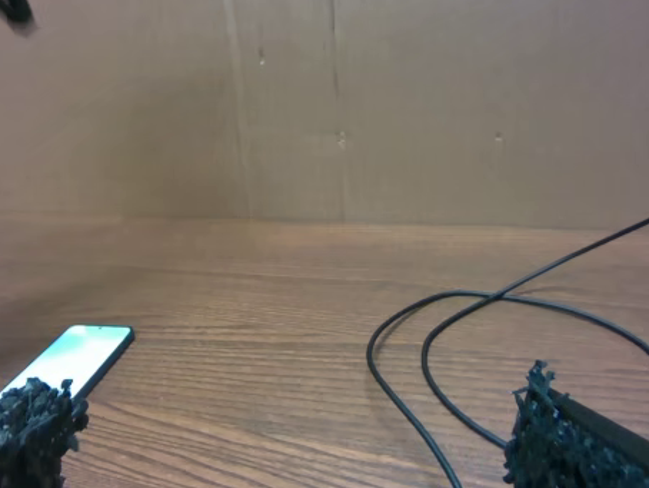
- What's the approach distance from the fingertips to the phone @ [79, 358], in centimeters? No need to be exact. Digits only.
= 26
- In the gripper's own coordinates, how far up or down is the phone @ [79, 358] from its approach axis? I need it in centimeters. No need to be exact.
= down by 20
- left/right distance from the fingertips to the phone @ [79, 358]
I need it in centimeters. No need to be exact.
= left by 20
